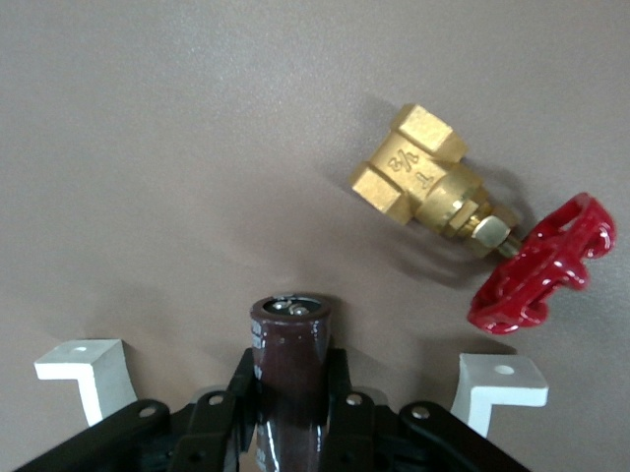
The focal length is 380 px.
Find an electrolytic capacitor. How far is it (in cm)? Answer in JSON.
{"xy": [291, 365], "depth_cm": 13.1}
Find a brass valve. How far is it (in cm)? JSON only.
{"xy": [423, 177], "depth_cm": 12.2}
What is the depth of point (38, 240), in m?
0.171
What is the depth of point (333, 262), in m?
0.155
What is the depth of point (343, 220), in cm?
15.1
